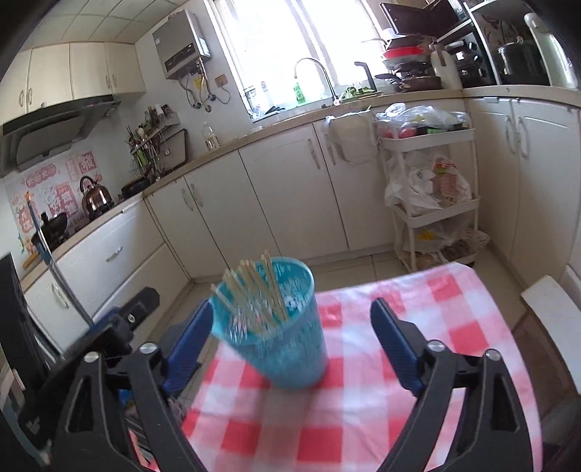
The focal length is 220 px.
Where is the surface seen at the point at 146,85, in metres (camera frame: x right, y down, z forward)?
(-1.266, -1.369, 1.250)

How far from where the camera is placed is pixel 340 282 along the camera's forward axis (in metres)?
1.089

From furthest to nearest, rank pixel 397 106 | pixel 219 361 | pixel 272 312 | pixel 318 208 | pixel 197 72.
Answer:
pixel 197 72 > pixel 318 208 > pixel 397 106 > pixel 219 361 > pixel 272 312

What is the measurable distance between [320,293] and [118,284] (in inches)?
44.37

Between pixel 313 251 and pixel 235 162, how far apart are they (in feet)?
2.020

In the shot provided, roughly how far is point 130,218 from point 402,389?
4.759 ft

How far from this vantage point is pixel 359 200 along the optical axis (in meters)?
1.001

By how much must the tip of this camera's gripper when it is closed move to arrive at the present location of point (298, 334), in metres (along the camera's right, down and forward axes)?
(0.005, 0.054, 0.079)

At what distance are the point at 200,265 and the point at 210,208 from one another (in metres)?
0.444

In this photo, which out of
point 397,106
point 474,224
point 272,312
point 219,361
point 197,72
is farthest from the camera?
point 197,72

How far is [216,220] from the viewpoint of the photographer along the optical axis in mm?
1205

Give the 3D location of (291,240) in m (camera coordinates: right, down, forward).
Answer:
(-0.007, -0.015, 1.195)

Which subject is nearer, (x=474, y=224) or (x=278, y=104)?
(x=474, y=224)

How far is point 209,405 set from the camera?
0.888 ft

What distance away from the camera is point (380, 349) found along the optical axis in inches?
11.30

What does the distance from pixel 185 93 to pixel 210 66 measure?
0.944 feet

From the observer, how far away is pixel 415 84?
68.7cm

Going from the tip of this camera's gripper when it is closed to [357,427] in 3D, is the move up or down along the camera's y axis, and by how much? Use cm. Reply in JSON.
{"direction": "down", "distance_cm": 18.9}

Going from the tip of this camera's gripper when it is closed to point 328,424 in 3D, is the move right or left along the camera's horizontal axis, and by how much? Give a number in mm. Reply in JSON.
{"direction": "right", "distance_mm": 44}

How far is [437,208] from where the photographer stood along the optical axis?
0.692m

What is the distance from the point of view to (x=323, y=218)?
1094mm

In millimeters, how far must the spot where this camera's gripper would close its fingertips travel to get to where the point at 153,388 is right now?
92

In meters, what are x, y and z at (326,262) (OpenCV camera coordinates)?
(0.191, 0.109, 1.234)

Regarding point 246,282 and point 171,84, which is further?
point 171,84

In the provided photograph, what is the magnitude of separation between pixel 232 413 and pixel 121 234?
1.202m

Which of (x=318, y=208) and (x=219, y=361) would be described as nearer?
(x=219, y=361)

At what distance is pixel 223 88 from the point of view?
126.8 cm
